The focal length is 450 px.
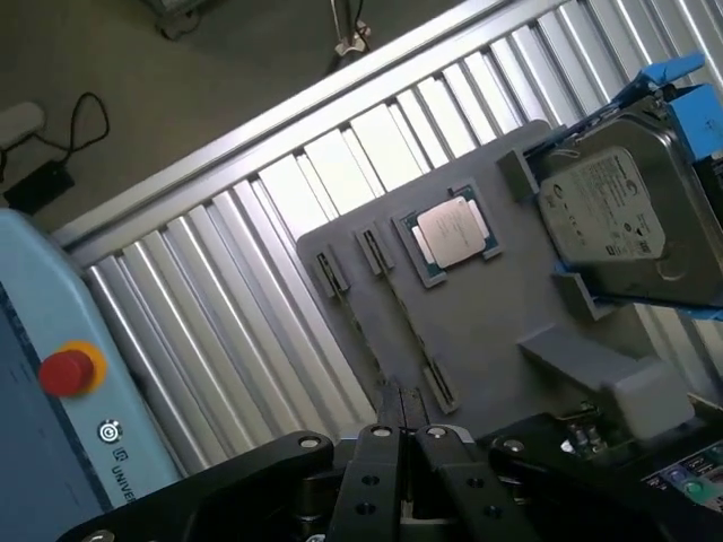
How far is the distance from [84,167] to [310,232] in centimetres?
114.6

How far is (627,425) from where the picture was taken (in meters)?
0.198

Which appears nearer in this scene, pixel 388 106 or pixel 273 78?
pixel 388 106

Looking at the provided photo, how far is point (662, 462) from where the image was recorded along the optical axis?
12.66 inches

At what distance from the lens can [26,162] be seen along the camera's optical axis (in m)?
1.195

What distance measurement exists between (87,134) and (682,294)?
1382 mm

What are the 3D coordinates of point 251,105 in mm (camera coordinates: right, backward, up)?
(-288, -1168, 451)

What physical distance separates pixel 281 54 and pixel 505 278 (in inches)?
41.92

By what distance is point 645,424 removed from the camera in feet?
0.637

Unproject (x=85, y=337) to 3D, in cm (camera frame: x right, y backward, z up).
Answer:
(-19.0, -30.4, -4.2)

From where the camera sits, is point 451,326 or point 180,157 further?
point 180,157

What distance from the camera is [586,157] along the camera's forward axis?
0.237 meters

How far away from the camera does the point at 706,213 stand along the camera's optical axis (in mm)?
182

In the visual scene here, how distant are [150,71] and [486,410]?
1.251m

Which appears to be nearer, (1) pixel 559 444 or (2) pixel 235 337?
(1) pixel 559 444

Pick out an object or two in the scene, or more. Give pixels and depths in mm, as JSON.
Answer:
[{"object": "slatted table", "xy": [374, 146], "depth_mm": 337}, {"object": "hard drive", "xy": [616, 215], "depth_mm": 235}, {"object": "blue box", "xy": [81, 322], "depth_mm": 303}, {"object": "tray", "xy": [498, 329], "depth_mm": 332}]

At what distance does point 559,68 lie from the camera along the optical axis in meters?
0.334

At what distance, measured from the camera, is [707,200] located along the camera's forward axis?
180 millimetres
